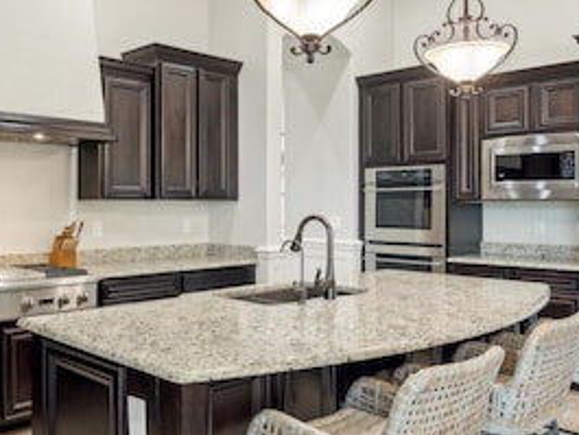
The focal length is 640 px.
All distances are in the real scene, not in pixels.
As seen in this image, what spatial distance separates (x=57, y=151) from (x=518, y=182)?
3404 mm

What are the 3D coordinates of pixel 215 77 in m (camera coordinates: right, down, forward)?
(-0.59, -1.08, 4.88)

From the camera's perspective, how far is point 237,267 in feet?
15.6

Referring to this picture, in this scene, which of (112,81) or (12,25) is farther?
(112,81)

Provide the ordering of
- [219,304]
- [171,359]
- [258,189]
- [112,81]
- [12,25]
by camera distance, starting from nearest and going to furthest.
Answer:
[171,359] → [219,304] → [12,25] → [112,81] → [258,189]

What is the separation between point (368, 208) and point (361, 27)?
1.65 meters

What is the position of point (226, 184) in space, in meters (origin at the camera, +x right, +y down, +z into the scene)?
(-0.52, -0.26, 5.03)

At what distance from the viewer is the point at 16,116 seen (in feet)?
11.3

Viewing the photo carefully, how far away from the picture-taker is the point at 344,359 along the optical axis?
72.7 inches

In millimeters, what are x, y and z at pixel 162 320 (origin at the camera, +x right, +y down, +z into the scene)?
(-461, 366, 2246)

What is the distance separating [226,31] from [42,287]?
276cm

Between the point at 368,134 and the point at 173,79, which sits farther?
the point at 368,134

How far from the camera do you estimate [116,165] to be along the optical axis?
430cm

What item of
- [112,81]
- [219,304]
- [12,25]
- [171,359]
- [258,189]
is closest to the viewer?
[171,359]

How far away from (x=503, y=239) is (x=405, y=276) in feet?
6.86

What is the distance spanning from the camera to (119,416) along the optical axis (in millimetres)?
1916

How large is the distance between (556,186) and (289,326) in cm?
337

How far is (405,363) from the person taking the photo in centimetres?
265

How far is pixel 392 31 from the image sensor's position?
6309mm

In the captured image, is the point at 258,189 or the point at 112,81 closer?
the point at 112,81

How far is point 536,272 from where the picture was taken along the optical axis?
4.85 meters

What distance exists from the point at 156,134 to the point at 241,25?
1.27 m

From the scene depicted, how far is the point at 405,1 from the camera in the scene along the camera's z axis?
6.24 meters
